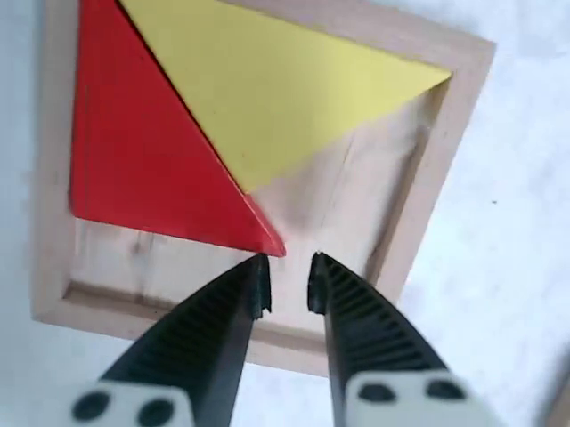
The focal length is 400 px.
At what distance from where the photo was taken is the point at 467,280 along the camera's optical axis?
0.162 meters

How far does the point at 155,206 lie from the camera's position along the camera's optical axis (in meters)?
0.139

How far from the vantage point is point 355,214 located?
0.145 metres

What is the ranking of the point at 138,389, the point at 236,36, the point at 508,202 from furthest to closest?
the point at 508,202 > the point at 236,36 > the point at 138,389

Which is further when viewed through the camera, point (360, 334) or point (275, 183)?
point (275, 183)

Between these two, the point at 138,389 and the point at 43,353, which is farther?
the point at 43,353

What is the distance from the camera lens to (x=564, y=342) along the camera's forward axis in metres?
0.170

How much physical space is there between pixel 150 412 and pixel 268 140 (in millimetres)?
84

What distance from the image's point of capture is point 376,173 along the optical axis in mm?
140

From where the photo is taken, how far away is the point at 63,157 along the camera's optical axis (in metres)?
0.135

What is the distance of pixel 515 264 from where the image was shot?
16.1 cm

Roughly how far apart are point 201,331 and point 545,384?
0.163m

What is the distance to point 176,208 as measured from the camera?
0.139 meters

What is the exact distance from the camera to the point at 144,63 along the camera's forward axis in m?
0.125

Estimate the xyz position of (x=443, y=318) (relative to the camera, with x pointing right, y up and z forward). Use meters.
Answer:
(0.067, -0.045, 0.166)

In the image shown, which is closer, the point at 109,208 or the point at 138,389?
the point at 138,389

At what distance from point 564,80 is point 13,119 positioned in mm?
190

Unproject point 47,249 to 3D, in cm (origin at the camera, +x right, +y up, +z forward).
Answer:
(-8.2, -1.5, 14.4)

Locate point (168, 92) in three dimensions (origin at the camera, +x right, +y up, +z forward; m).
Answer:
(-0.035, 0.036, 0.127)

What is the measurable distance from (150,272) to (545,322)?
161mm

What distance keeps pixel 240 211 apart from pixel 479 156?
8.9 cm

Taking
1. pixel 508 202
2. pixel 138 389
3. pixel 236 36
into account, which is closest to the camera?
pixel 138 389

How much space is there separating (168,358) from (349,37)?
0.335ft
